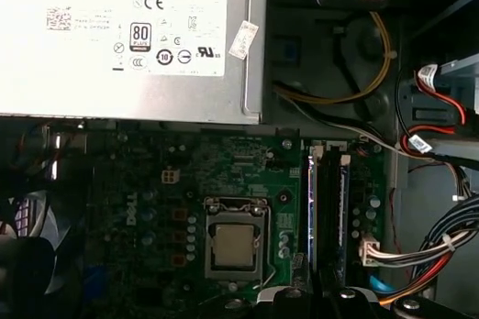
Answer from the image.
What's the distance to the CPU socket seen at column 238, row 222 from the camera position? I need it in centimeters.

It's roughly 28.7 cm from the lens.

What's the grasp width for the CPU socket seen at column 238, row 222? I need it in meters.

0.047 m or so.

